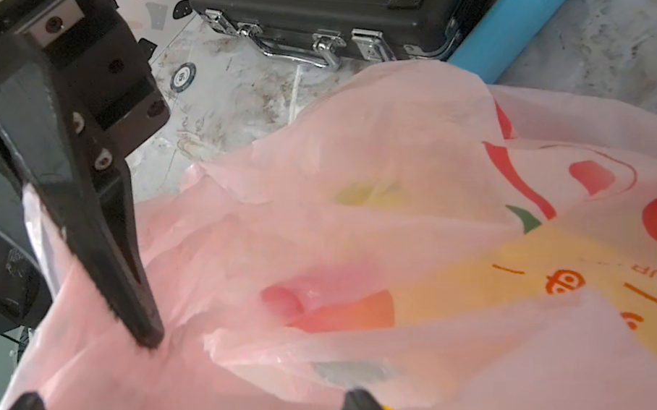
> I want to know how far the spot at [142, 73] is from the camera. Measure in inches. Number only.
6.6
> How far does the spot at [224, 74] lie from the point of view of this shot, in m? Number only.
0.531
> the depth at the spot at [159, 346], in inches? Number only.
4.9
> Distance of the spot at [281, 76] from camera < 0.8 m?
Yes.
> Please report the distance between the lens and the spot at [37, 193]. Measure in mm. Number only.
113
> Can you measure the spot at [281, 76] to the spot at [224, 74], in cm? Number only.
8.4
